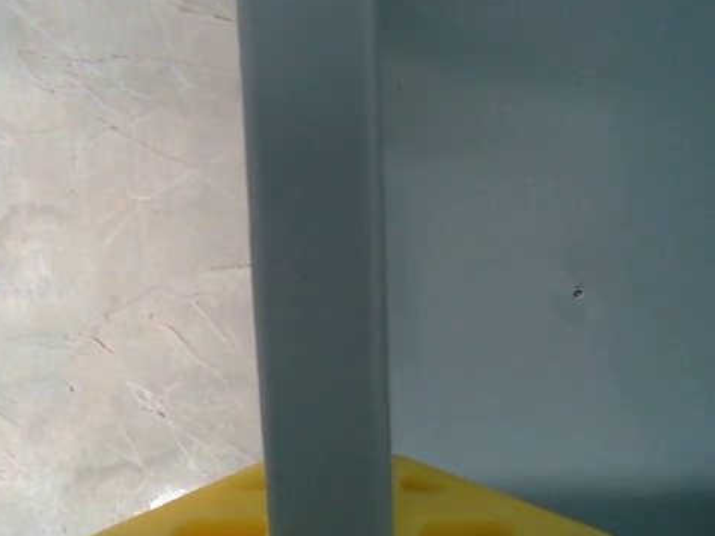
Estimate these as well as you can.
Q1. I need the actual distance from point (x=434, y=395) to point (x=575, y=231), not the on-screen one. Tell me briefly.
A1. About 5.9 centimeters apart.

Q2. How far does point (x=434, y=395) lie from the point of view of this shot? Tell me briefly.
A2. Looks like 16.8 centimeters.

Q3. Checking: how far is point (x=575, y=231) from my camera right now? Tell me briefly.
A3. Roughly 16.2 centimeters.

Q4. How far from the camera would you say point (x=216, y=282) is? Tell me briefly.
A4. About 16.9 centimeters.

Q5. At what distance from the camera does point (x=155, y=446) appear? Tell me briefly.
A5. Roughly 17.6 centimeters from the viewpoint.

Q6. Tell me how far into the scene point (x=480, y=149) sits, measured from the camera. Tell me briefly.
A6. 15.8 centimeters.

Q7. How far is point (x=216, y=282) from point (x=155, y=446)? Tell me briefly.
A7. Around 5.4 centimeters, point to point.

